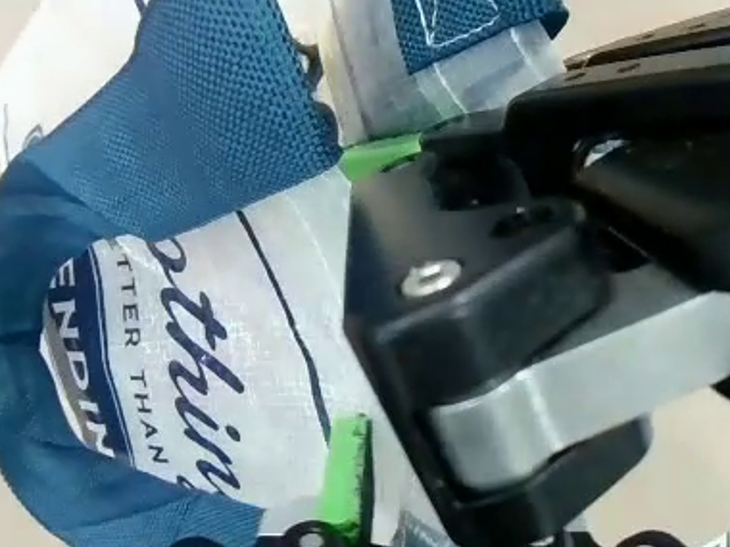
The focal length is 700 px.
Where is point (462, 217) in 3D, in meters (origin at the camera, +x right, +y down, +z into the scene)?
(0.010, -0.006, 0.073)

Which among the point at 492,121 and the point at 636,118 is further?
the point at 492,121

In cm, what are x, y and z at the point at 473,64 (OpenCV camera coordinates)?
(1.8, -3.6, 11.6)

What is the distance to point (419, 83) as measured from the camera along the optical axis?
124 millimetres

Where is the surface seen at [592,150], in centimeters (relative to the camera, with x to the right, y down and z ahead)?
(2.9, -1.6, 8.6)

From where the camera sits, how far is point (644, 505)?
0.473 m

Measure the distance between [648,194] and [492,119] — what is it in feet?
0.155

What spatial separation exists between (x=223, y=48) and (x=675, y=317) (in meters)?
0.088

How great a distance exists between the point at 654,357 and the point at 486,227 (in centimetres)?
2.1

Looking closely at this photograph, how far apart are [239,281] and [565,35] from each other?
0.338 m

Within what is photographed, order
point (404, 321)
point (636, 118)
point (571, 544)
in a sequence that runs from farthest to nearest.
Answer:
1. point (571, 544)
2. point (636, 118)
3. point (404, 321)

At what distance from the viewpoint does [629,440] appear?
0.067 m

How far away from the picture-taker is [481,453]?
2.39 inches

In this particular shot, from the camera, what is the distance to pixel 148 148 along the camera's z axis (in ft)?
0.448

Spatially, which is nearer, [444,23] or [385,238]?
[385,238]

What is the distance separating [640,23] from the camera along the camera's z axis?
0.435 m

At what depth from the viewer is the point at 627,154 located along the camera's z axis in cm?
8.0

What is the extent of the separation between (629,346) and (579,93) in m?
0.042

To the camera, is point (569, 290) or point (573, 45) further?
point (573, 45)

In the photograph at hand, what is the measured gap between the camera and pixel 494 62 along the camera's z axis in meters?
0.113

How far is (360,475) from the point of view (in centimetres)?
12.3

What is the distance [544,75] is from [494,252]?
5.9cm

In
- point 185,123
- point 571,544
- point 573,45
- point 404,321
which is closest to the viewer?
point 404,321
